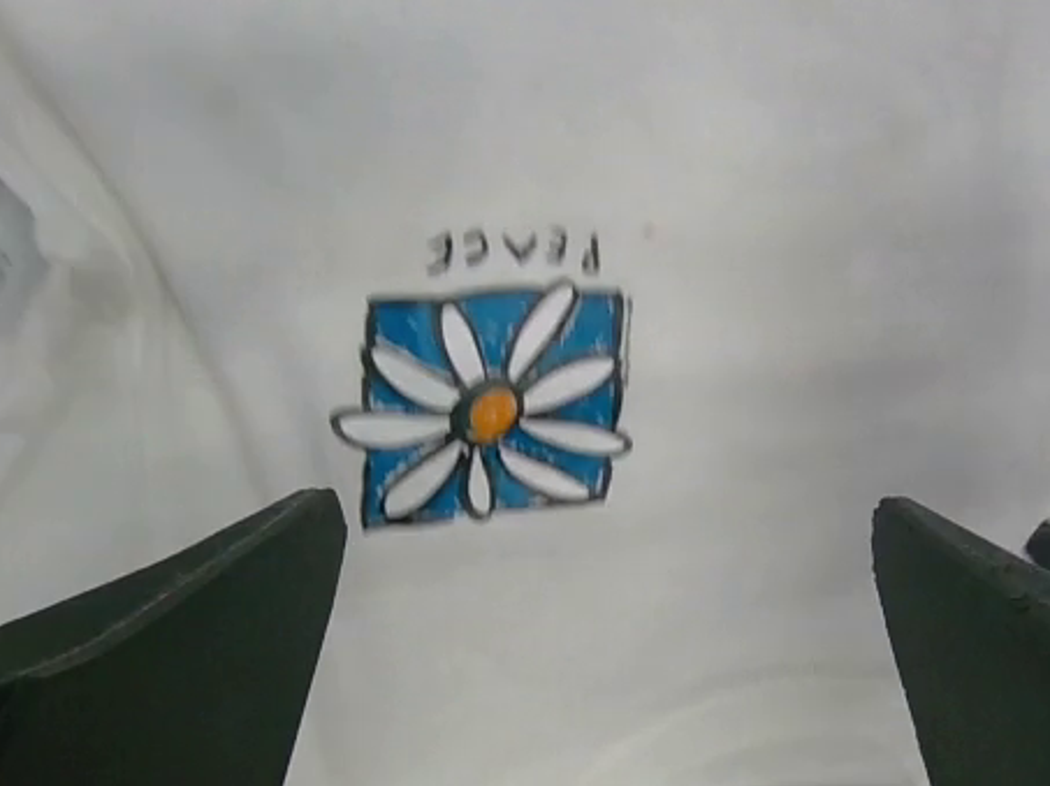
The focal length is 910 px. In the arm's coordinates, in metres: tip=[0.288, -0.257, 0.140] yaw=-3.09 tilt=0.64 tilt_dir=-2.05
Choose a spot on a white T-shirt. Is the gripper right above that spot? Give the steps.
White T-shirt: at (626, 209)
Spot straight below the gripper: (460, 337)
Error right in the image ≈ 0.048 m
Error up in the image ≈ 0.034 m
Image right, in the arm's axes = (cos(yaw), sin(yaw)) = (cos(-3.09), sin(-3.09)) = (-0.999, -0.052)
Image up, in the arm's axes = (-sin(yaw), cos(yaw)) = (0.052, -0.999)
Move = error right · image right + error up · image up = 0.048 · (-0.999, -0.052) + 0.034 · (0.052, -0.999) = (-0.046, -0.036) m
New position = tip + move = (0.288, -0.257) + (-0.046, -0.036) = (0.242, -0.293) m
Distance to move = √((-0.046)² + (-0.036)²) = 0.058 m
Lined up (within 0.02 m)? 0.058 ≥ 0.02, so no
